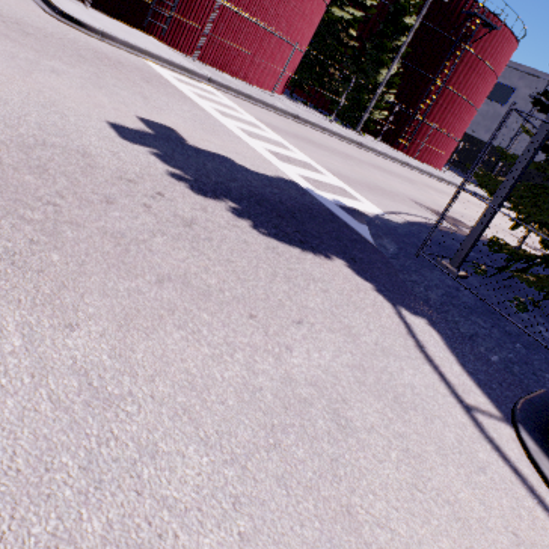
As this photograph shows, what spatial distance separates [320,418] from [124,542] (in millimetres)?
1707

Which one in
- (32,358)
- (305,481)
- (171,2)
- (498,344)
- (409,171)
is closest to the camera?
(32,358)

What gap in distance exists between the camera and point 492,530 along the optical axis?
3.57 m

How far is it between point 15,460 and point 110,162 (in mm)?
4374

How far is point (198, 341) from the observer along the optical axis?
3.75 m

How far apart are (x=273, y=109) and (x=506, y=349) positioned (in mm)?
15801

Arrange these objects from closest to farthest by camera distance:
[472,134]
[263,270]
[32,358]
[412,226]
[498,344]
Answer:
[32,358]
[263,270]
[498,344]
[412,226]
[472,134]

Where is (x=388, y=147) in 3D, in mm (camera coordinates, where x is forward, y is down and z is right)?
(35433, -9770, 8687)

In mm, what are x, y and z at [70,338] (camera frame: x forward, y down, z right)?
(3139, 378, -1272)

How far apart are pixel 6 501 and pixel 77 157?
4301 millimetres

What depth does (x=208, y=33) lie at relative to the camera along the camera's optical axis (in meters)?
22.1

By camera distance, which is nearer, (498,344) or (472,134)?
(498,344)

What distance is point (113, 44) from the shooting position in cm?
1440

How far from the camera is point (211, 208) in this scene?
20.7 feet

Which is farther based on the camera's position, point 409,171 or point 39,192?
point 409,171

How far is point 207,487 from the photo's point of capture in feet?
8.96

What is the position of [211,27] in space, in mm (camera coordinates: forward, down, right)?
(22023, -11983, -3028)

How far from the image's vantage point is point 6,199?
13.5 feet

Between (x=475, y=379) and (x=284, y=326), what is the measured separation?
101 inches

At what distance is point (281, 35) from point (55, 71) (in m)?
19.1

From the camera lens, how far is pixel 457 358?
5.96 meters

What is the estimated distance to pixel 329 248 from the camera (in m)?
7.27

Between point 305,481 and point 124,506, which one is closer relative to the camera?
point 124,506
